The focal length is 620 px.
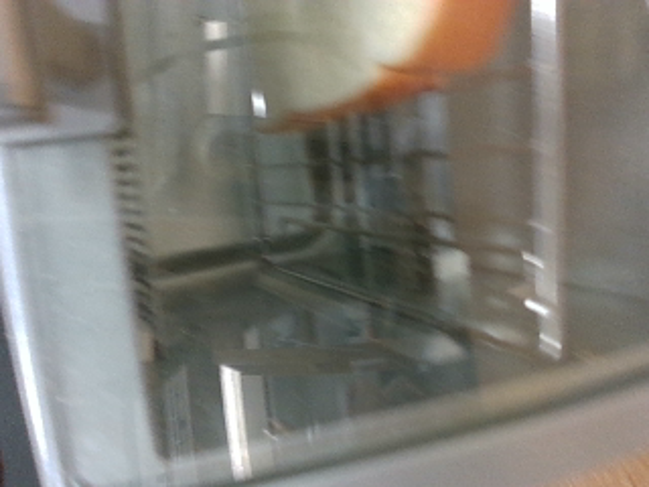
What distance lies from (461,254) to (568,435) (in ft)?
0.402

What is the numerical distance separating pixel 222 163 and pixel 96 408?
0.746ft

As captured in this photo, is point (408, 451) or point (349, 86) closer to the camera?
point (408, 451)

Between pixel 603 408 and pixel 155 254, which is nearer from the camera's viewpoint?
pixel 603 408

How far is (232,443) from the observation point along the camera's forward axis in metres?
0.136

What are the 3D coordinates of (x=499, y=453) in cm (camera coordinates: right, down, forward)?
(3.7, 4.8, 14.1)

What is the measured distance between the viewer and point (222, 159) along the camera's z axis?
339 millimetres

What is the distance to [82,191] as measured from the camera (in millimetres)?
119

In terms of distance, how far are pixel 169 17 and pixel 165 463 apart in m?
0.261

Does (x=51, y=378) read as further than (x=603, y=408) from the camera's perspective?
No

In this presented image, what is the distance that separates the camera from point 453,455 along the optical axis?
0.138 metres

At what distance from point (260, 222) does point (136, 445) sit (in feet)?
0.735

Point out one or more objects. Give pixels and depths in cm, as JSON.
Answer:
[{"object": "toast", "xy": [353, 51], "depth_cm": 16.6}]

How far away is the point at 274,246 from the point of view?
0.348 metres

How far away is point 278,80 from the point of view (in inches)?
8.47

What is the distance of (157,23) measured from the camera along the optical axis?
1.069 feet

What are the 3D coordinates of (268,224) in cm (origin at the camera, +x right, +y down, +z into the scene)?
(-3.7, -1.0, 34.7)

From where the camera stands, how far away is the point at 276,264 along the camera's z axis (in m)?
0.339
